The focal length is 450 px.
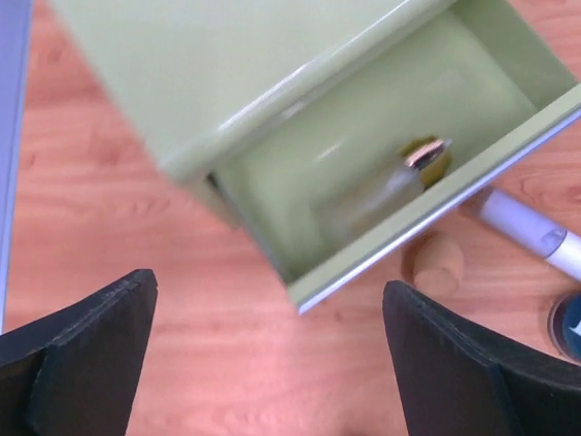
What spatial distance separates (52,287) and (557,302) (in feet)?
1.552

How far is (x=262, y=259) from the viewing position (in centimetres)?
42.1

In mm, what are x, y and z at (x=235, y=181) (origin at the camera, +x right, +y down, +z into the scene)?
(-44, -29, 355)

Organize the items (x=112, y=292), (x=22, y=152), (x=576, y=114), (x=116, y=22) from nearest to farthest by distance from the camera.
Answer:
1. (x=112, y=292)
2. (x=116, y=22)
3. (x=576, y=114)
4. (x=22, y=152)

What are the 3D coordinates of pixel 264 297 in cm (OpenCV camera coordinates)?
(-2.5, 7.4, 41.3)

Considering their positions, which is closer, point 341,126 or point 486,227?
point 341,126

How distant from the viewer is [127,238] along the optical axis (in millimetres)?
439

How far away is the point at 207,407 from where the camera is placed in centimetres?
39.6

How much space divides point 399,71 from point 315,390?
0.913ft

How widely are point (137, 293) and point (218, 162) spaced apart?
16.0 cm

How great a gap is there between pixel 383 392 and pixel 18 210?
0.411 meters

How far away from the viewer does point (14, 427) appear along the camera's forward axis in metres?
0.068

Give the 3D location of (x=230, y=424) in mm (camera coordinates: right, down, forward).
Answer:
(-55, 186, 392)

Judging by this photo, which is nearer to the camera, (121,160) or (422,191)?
(422,191)

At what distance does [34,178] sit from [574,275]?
1.720 feet

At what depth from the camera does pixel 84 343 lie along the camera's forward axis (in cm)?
9.3

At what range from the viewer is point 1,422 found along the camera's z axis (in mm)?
64

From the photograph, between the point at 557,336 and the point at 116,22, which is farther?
the point at 557,336

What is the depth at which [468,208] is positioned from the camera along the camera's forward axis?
1.352 feet

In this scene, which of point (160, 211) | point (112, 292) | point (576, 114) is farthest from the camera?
point (160, 211)

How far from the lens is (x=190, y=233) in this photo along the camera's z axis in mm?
434

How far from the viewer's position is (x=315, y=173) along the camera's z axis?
354 mm

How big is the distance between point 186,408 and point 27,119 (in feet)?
1.169
